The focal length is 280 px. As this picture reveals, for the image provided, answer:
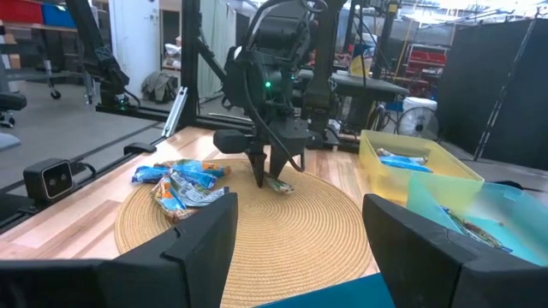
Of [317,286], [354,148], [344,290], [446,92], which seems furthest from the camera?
[446,92]

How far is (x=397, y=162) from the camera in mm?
622

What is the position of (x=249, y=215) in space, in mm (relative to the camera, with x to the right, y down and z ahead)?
(-38, 90, 419)

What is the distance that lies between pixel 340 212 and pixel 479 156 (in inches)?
133.68

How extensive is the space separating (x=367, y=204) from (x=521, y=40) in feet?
11.657

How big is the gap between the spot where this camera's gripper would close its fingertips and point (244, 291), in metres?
0.224

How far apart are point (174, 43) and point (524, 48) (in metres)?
4.064

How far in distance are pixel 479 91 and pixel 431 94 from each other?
0.460 meters

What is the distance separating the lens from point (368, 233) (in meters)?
0.100

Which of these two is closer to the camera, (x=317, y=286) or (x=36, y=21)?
(x=317, y=286)

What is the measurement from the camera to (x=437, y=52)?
10.204ft

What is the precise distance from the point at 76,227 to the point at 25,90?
174.28 inches

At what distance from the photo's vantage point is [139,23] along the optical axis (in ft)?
11.290

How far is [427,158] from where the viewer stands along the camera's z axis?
0.695 meters

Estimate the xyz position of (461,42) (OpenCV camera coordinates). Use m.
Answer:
(2.164, -1.310, 3.197)

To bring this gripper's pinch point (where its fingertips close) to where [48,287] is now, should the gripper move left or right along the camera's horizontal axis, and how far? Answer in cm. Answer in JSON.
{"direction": "left", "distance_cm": 3.9}

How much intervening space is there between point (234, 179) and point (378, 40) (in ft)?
4.133

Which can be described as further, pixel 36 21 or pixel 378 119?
pixel 36 21

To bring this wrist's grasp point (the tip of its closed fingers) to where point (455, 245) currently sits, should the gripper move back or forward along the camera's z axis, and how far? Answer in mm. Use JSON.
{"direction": "back", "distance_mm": 44}

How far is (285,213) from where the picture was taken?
0.436 meters

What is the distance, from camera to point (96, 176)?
0.462 meters

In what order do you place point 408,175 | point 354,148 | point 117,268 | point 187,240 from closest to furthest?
point 117,268 < point 187,240 < point 408,175 < point 354,148

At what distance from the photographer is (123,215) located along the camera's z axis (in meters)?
0.380

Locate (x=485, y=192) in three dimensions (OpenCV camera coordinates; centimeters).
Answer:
(37.7, 6.6, 49.2)

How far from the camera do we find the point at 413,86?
3.226 meters

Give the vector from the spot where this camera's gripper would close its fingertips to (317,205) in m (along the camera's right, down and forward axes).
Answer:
(0.061, 0.066, 0.357)

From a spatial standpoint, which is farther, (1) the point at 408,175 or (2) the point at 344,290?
(1) the point at 408,175
